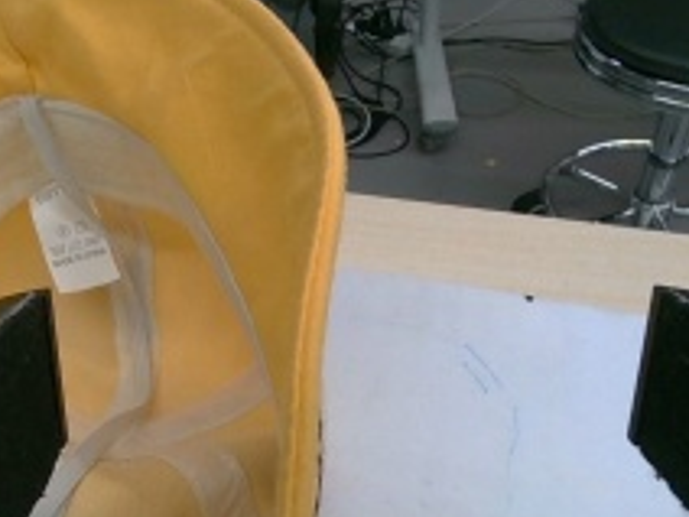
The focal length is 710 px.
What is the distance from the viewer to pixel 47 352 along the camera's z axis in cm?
9.3

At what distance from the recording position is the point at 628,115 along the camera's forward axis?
1661mm

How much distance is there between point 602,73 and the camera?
0.96m

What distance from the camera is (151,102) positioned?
161 millimetres

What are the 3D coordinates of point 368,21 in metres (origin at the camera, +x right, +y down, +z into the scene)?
(0.060, -0.642, 1.974)

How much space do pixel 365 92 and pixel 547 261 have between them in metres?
1.51

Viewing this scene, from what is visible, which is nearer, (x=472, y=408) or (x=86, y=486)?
(x=86, y=486)

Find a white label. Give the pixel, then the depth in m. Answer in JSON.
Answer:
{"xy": [69, 235], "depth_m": 0.204}

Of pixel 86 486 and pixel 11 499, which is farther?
pixel 86 486

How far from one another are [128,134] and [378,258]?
0.496 ft

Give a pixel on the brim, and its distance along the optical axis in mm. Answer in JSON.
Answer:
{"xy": [310, 313], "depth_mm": 103}

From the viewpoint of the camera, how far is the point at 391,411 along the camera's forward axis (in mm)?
219

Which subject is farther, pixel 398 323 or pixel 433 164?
pixel 433 164

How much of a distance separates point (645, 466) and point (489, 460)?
0.04 m

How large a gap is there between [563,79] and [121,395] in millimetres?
1752

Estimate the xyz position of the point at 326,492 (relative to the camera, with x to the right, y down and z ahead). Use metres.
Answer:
(-0.005, 0.066, 0.197)

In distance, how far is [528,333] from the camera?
244mm

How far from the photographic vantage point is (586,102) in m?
1.71

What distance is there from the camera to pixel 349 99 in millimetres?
1724
